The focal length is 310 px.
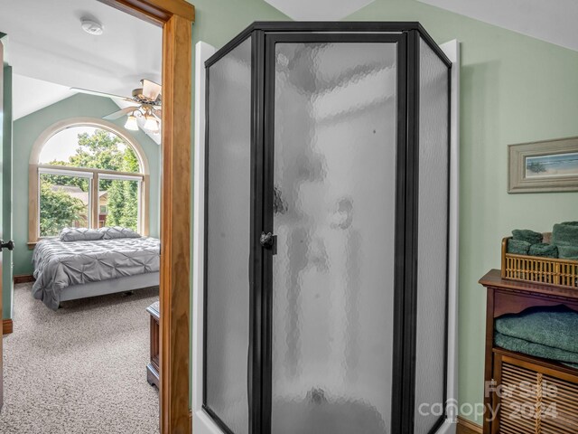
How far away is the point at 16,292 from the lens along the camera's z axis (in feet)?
14.0

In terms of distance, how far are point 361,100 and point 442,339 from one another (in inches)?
45.3

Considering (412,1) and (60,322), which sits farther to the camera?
(60,322)

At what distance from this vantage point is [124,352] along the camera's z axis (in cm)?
254

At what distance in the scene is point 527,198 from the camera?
133cm

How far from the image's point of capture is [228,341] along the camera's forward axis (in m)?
1.37

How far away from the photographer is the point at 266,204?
1.13m

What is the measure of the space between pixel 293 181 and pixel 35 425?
1.97 metres

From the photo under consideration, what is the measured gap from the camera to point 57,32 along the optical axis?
2268mm

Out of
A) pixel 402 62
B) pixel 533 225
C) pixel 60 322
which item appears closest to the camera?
pixel 402 62

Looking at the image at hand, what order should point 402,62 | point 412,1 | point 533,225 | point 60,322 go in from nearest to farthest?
1. point 402,62
2. point 533,225
3. point 412,1
4. point 60,322

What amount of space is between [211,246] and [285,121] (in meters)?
0.69

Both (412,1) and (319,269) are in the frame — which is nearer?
(319,269)

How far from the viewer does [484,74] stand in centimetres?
144

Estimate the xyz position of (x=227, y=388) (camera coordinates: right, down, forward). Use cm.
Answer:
(-28, 77, 137)

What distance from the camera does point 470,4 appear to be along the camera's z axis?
138 centimetres

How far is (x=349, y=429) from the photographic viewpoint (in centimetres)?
119

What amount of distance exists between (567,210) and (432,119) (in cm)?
66

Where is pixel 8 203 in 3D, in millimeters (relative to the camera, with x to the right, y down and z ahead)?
(-2604, -122, 2834)

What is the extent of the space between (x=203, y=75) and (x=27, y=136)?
5203 millimetres

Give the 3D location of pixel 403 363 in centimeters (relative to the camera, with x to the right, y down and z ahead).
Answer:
(41, 53, 109)

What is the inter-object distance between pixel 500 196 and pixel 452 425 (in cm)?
112

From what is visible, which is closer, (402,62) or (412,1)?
(402,62)
